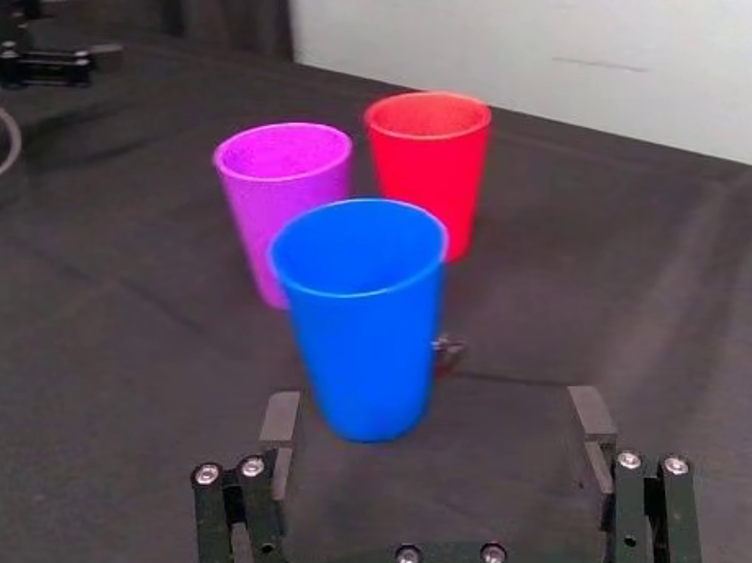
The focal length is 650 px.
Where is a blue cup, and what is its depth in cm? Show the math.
Position in the image: (356, 264)
Edge pixels: (337, 434), (364, 200)
Apparent size = √((364 − 337)² + (434 − 200)²) = 236 px
Real size ≈ 9.5 cm
Distance from the camera = focal length × real size ÷ apparent size = 650 × 9.5 ÷ 236 = 26.2 cm
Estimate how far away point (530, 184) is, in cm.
44.0
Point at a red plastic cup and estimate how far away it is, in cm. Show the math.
Position in the image: (416, 141)
Edge pixels: (375, 163), (478, 181)
Apparent size = √((478 − 375)² + (181 − 163)²) = 105 px
Real size ≈ 5.5 cm
Distance from the camera = focal length × real size ÷ apparent size = 650 × 5.5 ÷ 105 = 34.0 cm
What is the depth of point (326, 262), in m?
0.264
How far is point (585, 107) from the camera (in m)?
0.819
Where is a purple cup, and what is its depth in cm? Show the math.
Position in the image: (300, 154)
Edge pixels: (238, 228), (348, 190)
Apparent size = √((348 − 238)² + (228 − 190)²) = 116 px
Real size ≈ 5.6 cm
Distance from the camera = focal length × real size ÷ apparent size = 650 × 5.6 ÷ 116 = 31.4 cm
